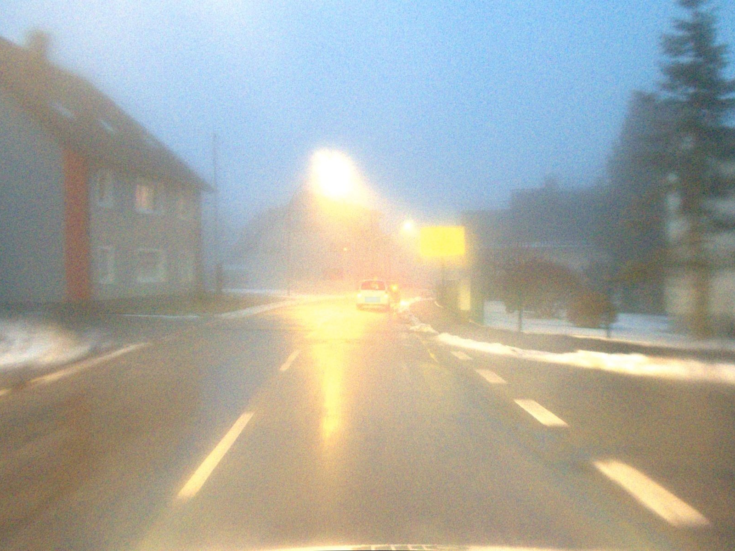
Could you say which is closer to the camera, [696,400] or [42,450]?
[42,450]

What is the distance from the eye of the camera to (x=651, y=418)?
316 inches

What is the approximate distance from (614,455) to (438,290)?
133 feet

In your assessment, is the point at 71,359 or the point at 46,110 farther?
the point at 46,110

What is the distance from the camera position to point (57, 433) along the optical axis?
7.17m

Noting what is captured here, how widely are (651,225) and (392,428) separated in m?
13.4

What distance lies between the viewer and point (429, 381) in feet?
154

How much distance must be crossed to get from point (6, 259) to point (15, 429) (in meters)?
21.3

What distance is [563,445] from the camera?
676 cm

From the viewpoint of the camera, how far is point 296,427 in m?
7.30

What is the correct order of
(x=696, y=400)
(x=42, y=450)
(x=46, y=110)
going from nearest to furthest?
1. (x=42, y=450)
2. (x=696, y=400)
3. (x=46, y=110)

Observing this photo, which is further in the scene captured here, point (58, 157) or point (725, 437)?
point (58, 157)

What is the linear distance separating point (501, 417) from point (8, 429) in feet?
16.3

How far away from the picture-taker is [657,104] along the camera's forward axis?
18241mm

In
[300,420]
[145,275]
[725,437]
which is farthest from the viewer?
[145,275]

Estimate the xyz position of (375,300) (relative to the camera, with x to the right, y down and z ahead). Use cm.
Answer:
(36, 109, 3443)

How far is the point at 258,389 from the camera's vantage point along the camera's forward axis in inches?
377

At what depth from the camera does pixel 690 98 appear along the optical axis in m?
18.1

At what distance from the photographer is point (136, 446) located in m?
6.47

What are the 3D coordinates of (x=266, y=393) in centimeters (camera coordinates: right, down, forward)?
(-125, 139, 914)

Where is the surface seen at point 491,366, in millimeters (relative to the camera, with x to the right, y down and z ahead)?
(1981, 1382, 11878)

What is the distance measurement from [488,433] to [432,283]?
1580 inches

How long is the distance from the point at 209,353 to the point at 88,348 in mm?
2771
